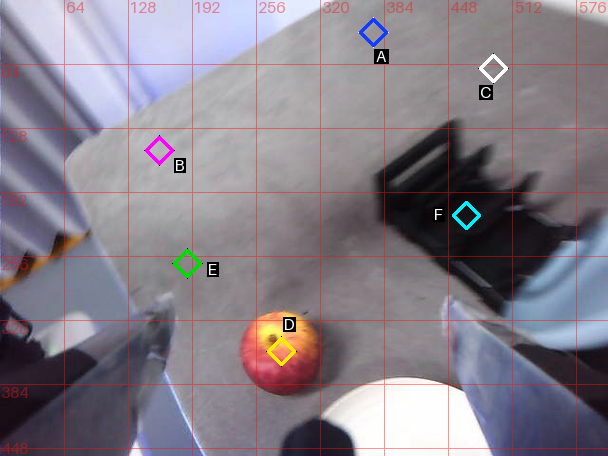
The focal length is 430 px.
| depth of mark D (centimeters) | 37.6 |
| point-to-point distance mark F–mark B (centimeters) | 46.4 |
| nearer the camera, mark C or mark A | mark C |
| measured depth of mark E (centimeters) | 52.7 |
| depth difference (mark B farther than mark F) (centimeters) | 19.8 |
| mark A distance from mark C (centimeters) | 22.1 |
